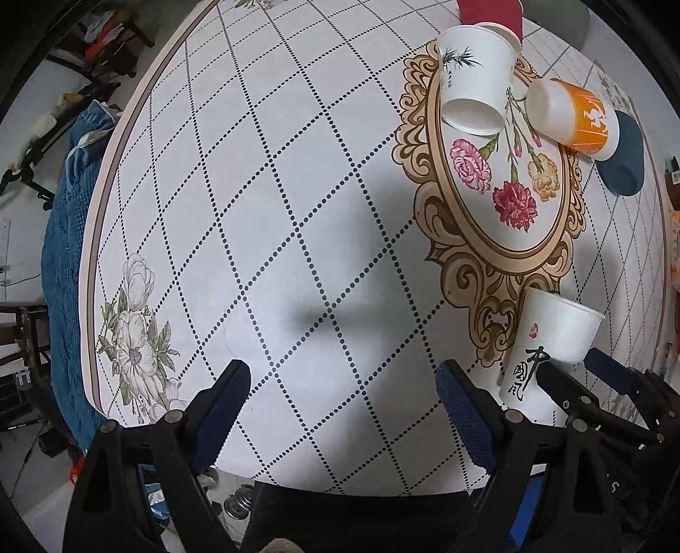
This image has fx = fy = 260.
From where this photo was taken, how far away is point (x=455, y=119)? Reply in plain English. Point (x=455, y=119) appears at a camera distance of 16.6 cm.
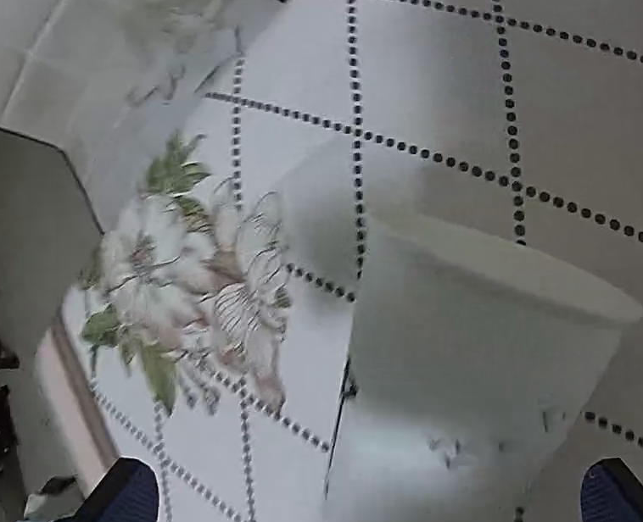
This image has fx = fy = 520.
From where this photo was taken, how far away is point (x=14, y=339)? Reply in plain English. Point (x=14, y=339) appears at a camera distance of 177.7 cm.
